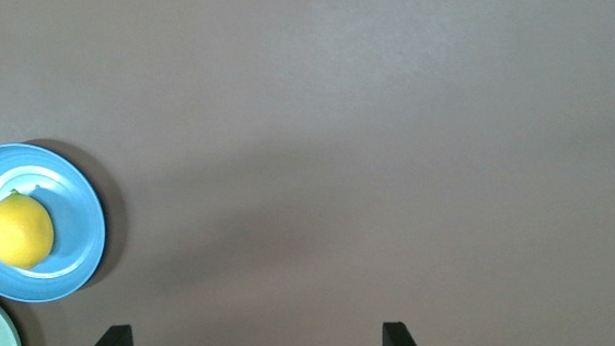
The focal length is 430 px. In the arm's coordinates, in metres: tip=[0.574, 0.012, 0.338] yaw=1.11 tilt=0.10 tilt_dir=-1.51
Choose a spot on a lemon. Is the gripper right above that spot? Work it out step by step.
Lemon: pixel (20, 228)
Where the gripper would land: (298, 178)
Offset right in the picture ~ -0.307 m
Offset up in the picture ~ -0.047 m
Picture right, in the arm's axes = (cos(yaw), sin(yaw)) = (cos(1.11), sin(1.11)) = (0.445, 0.896)
Picture up, in the arm's axes = (-sin(yaw), cos(yaw)) = (-0.896, 0.445)
Move = offset right * picture right + offset up * picture up = -0.307 * (0.445, 0.896) + (-0.047) * (-0.896, 0.445) = (-0.095, -0.296) m
New position = tip + move = (0.574, 0.012) + (-0.095, -0.296) = (0.479, -0.284) m
Length of the move = sqrt((-0.095)**2 + (-0.296)**2) = 0.311 m
Lined up (within 0.02 m)? 0.311 >= 0.02, so no
